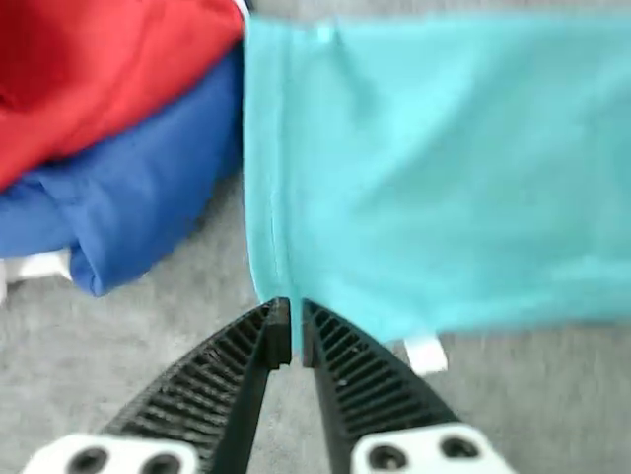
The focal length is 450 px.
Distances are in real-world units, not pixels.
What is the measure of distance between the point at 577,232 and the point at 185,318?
0.594ft

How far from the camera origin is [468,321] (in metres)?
0.205

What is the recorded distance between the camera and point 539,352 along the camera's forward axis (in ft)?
0.672

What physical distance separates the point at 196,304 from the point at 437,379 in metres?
0.117

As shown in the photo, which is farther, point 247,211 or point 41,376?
point 41,376

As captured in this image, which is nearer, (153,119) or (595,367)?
(153,119)

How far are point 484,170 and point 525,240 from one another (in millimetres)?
36

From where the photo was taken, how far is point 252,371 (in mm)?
100

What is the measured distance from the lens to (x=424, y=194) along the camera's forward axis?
0.201 meters

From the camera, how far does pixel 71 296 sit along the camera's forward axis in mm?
213

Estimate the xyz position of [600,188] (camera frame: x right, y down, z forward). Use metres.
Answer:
(0.130, -0.020, 0.198)

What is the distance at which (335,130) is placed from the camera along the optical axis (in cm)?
19.7

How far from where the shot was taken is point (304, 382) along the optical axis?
0.211 m

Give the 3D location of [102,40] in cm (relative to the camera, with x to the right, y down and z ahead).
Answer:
(-6.9, -6.5, 15.3)

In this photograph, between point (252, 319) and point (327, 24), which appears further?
point (327, 24)

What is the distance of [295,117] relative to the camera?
193 mm

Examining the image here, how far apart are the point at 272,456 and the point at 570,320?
0.495 feet

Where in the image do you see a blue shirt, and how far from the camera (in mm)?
(139,197), 162 mm
